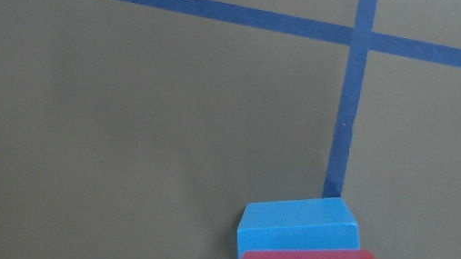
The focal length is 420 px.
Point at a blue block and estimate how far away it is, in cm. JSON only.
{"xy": [299, 225], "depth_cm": 17.3}
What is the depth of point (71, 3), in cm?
22.6
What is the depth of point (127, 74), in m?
0.224
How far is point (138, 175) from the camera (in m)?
0.221
